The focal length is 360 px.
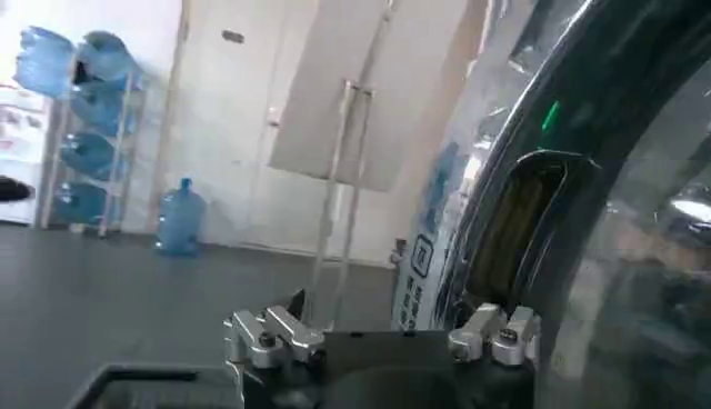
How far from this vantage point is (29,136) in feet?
7.374

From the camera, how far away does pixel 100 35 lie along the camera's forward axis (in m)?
2.250

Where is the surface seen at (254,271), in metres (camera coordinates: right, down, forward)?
(-0.692, 0.414, 2.427)

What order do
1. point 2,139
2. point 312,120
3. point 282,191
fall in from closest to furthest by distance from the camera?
point 312,120 < point 2,139 < point 282,191

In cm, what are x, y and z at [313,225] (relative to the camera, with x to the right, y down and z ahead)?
(-39.2, 13.5, 320.8)

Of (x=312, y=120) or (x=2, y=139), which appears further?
(x=2, y=139)

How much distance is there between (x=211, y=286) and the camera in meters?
1.929

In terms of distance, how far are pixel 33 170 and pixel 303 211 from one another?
6.039ft

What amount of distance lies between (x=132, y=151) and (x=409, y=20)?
2.282 meters

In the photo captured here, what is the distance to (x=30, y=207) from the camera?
2.326m

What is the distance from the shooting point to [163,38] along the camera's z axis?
2.672 m

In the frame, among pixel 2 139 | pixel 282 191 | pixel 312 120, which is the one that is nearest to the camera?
pixel 312 120

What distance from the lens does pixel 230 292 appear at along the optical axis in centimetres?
188.0

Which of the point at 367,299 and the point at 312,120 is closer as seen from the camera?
the point at 312,120

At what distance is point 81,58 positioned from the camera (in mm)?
2252

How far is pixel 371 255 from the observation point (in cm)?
321.8

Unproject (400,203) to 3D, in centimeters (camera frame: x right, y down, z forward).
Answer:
(37.6, -5.2, 324.1)

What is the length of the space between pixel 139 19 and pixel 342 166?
2.277 m

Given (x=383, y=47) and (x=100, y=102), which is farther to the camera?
(x=100, y=102)

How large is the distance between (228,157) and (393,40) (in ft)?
6.453

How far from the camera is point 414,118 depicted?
1.556m

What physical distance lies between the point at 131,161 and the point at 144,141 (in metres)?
0.178

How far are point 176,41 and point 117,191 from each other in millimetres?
1195
